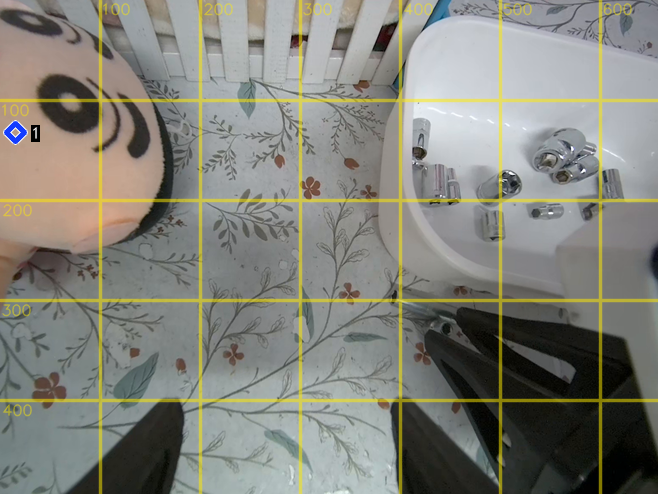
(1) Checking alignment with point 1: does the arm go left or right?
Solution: left
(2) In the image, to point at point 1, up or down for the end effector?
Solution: up
